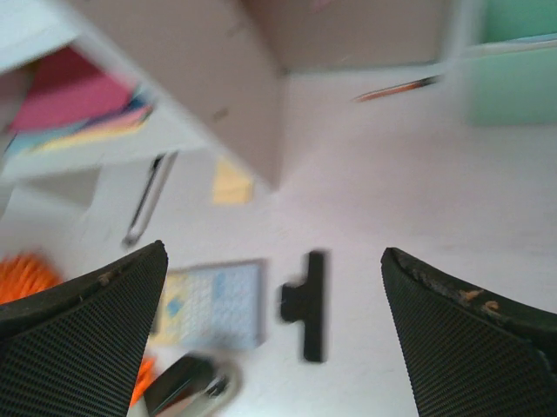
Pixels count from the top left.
How far from the camera would you say point (87, 164) is? Give it in centimetres. Digits only.
35.3
Do you think point (531, 100) or point (295, 162) is closer to the camera?
point (531, 100)
Is point (253, 93) in excess of 20 centimetres from the lens? Yes or no?
yes
